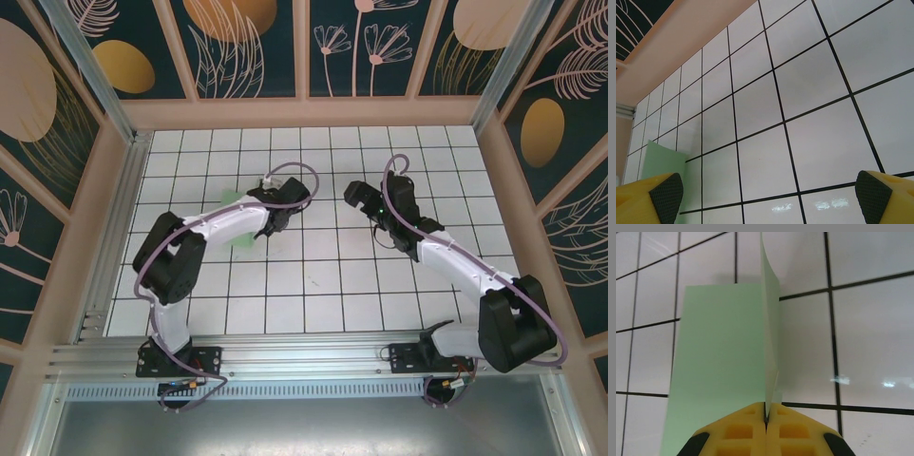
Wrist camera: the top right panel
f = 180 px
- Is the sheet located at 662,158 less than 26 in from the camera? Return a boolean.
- true
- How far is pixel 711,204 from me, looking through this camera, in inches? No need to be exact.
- approximately 13 in
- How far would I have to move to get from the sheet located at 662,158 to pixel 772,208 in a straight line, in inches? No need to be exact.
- approximately 10 in
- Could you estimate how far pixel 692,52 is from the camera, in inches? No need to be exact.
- approximately 21 in
